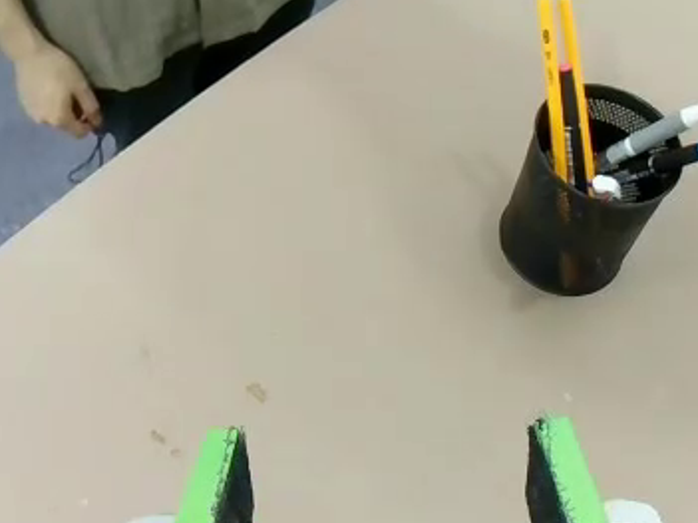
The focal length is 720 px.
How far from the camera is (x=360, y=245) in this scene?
1.427 feet

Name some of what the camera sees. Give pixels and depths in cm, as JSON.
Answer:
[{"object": "holder", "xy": [585, 201], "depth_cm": 34.1}]

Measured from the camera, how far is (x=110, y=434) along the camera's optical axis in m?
0.376

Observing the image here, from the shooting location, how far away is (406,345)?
404 millimetres

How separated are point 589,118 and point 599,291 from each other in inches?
4.24

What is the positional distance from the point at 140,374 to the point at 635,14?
47.1 cm

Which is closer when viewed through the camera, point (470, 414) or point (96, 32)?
point (470, 414)

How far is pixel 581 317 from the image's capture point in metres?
0.413

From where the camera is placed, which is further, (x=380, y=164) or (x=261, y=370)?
(x=380, y=164)

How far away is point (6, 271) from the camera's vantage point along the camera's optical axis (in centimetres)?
42.3

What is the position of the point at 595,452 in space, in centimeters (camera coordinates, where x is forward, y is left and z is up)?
(37.3, -13.5, -10.5)

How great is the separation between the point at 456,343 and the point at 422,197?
0.327 ft

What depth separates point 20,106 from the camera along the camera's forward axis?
1.677 metres

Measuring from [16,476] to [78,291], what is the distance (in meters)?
0.118

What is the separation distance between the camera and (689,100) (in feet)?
1.638

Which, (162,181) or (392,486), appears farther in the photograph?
(162,181)

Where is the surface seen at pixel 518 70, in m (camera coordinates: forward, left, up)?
(0.507, -0.123, 0.140)

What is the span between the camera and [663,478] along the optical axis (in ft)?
1.194
